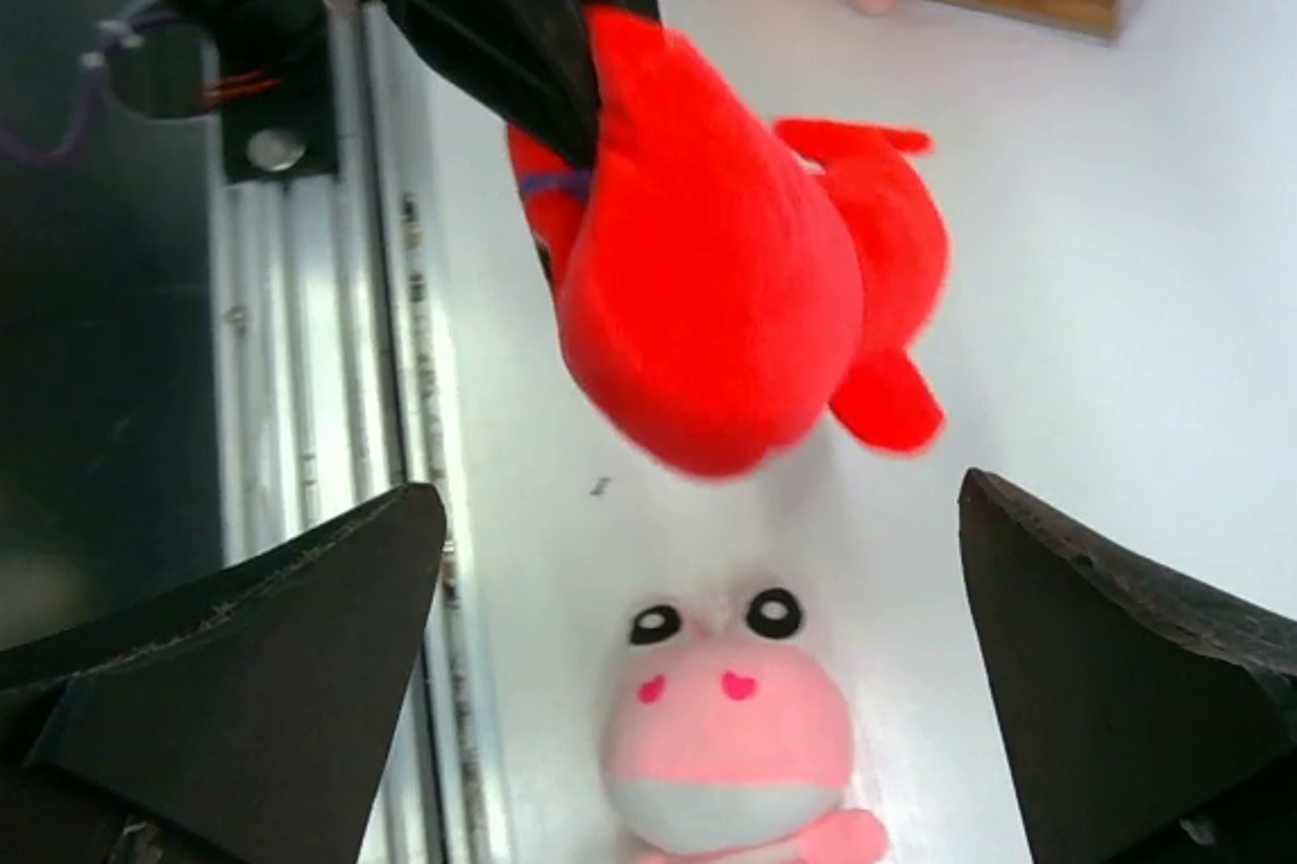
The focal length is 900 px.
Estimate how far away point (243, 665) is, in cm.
8.8
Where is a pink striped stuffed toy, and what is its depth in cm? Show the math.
Position in the image: (728, 747)
Edge pixels: (606, 752), (851, 752)
Span in pixels = 851 - 606 = 245 px
Real span ≈ 11.1 cm
Distance from the camera = focal length · real span / span in pixels = 900 · 11.1 / 245 = 40.8 cm
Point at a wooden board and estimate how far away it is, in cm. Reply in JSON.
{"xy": [1080, 5], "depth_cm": 58.2}
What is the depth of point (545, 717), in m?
0.46
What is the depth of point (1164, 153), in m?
0.57
